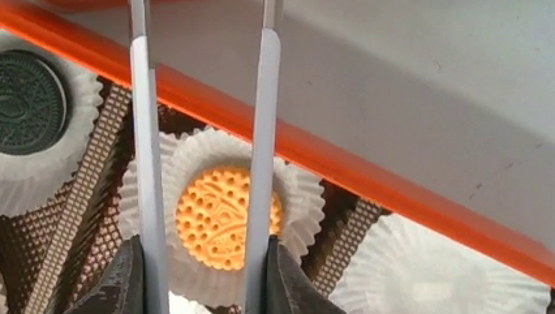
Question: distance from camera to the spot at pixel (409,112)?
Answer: 25.9 centimetres

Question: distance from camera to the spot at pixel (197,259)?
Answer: 25.8 centimetres

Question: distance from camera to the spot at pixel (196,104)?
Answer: 20.0 centimetres

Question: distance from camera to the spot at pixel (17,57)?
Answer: 23.2 centimetres

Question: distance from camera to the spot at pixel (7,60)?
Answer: 23.2 centimetres

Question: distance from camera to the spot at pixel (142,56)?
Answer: 13.1 centimetres

